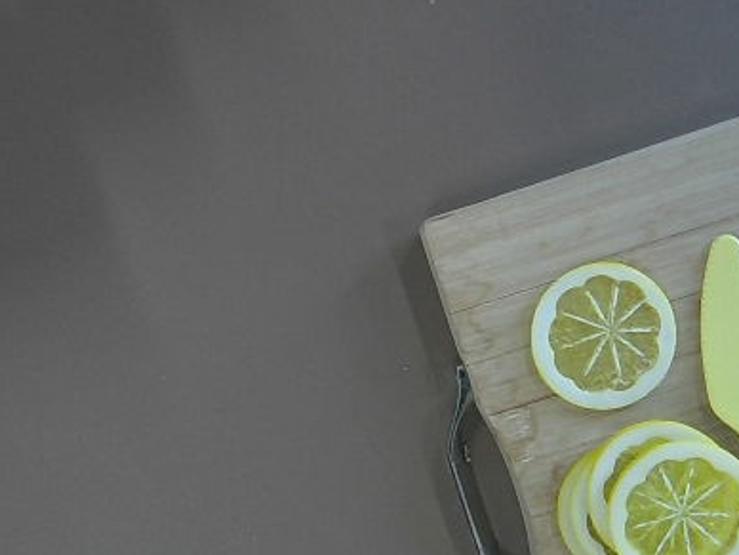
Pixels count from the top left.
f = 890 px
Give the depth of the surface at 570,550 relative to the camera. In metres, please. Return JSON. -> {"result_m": 0.356}
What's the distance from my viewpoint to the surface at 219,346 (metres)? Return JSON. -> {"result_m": 0.376}
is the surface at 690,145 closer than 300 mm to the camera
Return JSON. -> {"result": false}
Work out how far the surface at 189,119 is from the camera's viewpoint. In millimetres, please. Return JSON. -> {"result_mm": 386}
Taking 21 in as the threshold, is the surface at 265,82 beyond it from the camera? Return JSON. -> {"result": false}
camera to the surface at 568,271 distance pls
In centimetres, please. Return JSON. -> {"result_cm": 36.6}
